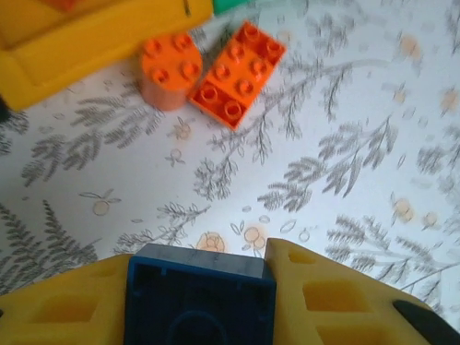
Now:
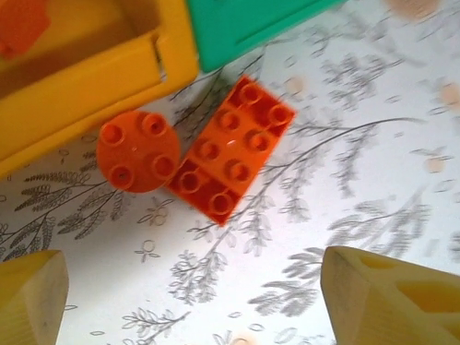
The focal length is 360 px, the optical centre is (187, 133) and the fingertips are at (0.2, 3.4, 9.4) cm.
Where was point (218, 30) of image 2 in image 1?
out of view
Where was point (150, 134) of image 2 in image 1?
[182, 48]
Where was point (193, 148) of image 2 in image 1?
[210, 71]
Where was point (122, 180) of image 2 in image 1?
[162, 80]
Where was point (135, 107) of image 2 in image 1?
[167, 34]
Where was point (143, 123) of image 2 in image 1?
[176, 40]
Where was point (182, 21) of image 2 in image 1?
out of view
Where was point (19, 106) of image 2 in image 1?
[89, 23]
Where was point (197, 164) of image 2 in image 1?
[214, 83]
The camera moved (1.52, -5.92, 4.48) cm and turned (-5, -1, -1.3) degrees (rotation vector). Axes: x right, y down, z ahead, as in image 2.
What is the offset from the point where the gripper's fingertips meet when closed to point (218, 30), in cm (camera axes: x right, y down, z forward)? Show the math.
Match in image 1: out of view, so can't triangulate
Estimated depth ≈ 14.1 cm
Right of the camera = (x − centre x) × depth / focal length = (218 − 187) × 14.1 / 360 = 1.2 cm
Down from the camera = (y − centre y) × depth / focal length = (30 − 133) × 14.1 / 360 = -4.0 cm
From the fingertips = (right, down, depth) − fingertips = (1.2, -4.0, 14.1) − (0.2, 3.4, 9.4) = (1.0, -7.4, 4.7) cm
Between the fingers? no
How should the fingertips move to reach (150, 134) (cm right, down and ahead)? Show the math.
Match in image 1: (182, 48)
Lens distortion: small
Without the rotation = (182, 48) rotated by (5, 1, 1.3) degrees = (191, 14)
Shift in y = 14 − 134 = -120 px
Pixels from centre = 14 − 133 = -119 px
Depth = (focal length × move down − pixels from centre × move ahead) / shift = (360 × (-5.92) − (-119) × 4.48) / (-120) = (-2131.2 − (-533.12)) / (-120) = -1598.08 / (-120) = 13.3 cm
Right of the camera = (x − centre x) × depth / focal length = (150 − 187) × 13.3 / 360 = -1.4 cm
Down from the camera = (y − centre y) × depth / focal length = (134 − 133) × 13.3 / 360 = 0.0 cm
From the fingertips = (right, down, depth) − fingertips = (-1.4, 0.0, 13.3) − (0.2, 3.4, 9.4) = (-1.6, -3.4, 3.9) cm
Between the fingers? no
